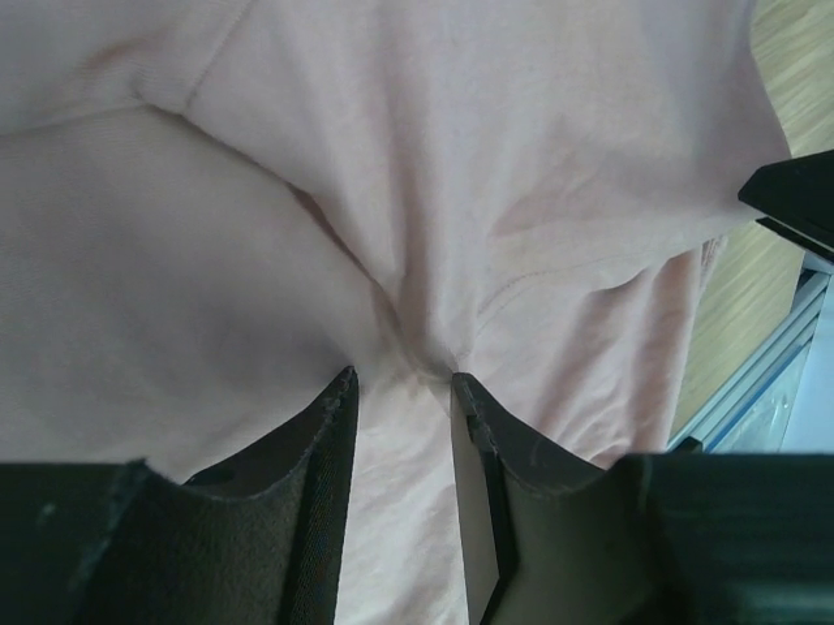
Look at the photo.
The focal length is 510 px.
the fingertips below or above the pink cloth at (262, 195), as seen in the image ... below
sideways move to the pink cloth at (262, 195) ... 3.2cm to the left
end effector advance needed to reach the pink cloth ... 1.5cm
